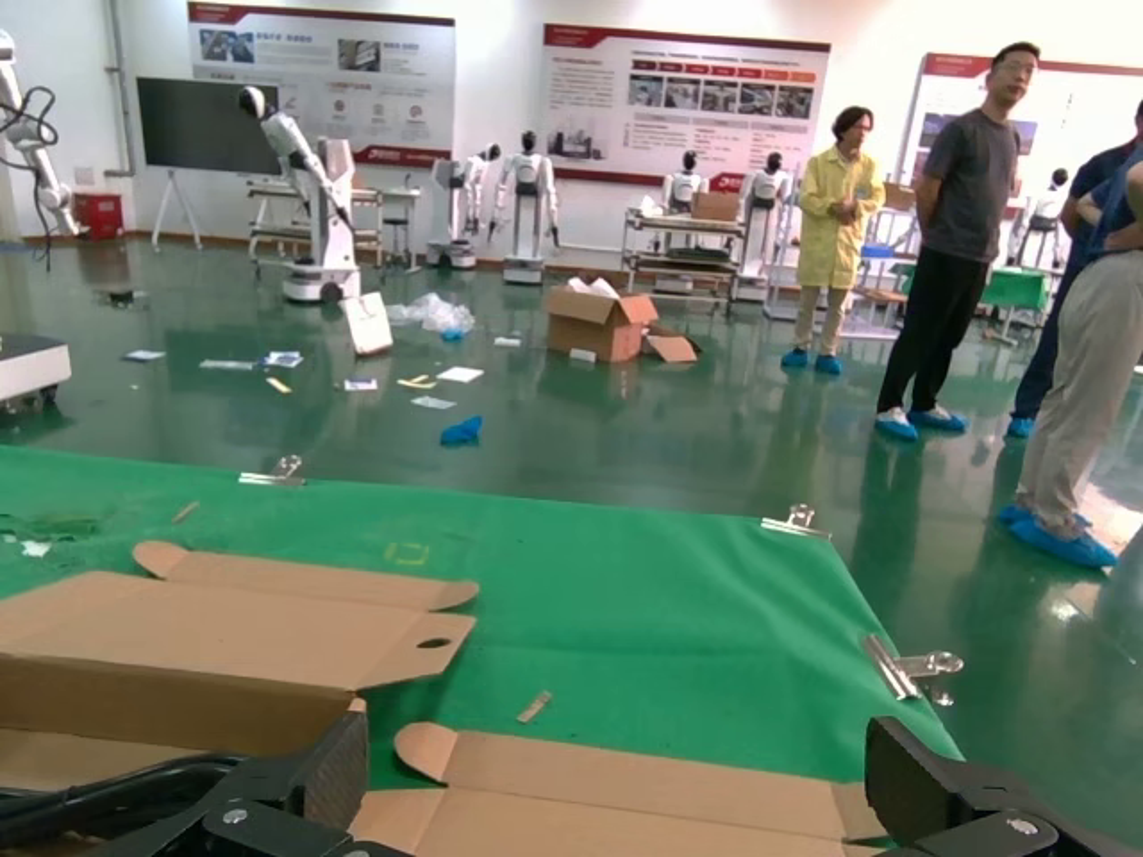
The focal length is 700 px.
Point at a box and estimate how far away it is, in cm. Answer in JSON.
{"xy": [590, 322], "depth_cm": 444.1}
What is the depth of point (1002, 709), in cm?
168.2
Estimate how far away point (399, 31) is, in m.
6.168
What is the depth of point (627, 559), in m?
0.708
